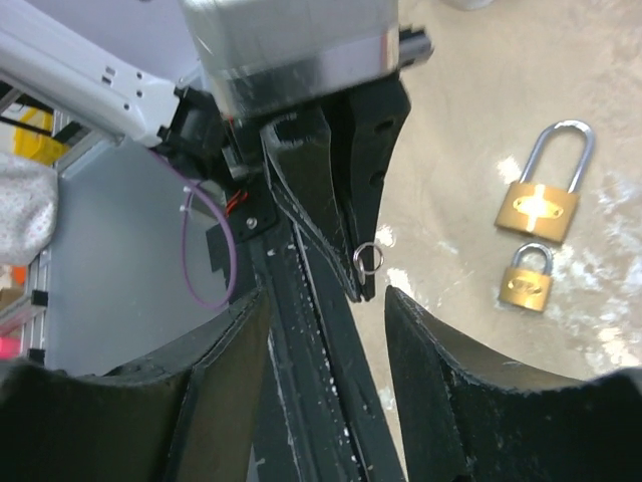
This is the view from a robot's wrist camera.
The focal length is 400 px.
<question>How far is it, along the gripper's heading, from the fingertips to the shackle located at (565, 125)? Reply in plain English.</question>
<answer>In the pointing direction, the distance still to close between the jaws and the shackle located at (565, 125) is 23.9cm.</answer>
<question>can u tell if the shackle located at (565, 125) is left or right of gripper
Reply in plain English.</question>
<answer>In the photo, the shackle located at (565, 125) is found to the right of the gripper.</answer>
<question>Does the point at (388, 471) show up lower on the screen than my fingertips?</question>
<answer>Yes.</answer>
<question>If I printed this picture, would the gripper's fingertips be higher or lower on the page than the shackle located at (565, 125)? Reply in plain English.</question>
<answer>In the picture, the gripper's fingertips appear lower than the shackle located at (565, 125).</answer>
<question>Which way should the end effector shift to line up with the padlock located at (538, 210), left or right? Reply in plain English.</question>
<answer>With the gripper as reference, the padlock located at (538, 210) sits to the right.</answer>
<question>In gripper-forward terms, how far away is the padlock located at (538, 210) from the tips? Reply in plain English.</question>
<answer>Along where the gripper points, the separation between its tips and the padlock located at (538, 210) is 16.1cm.</answer>
